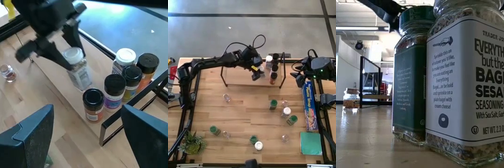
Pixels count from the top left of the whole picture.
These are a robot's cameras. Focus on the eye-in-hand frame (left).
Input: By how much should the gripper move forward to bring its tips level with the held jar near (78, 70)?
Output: Still 0.222 m.
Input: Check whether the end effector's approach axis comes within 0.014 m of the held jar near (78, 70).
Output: No
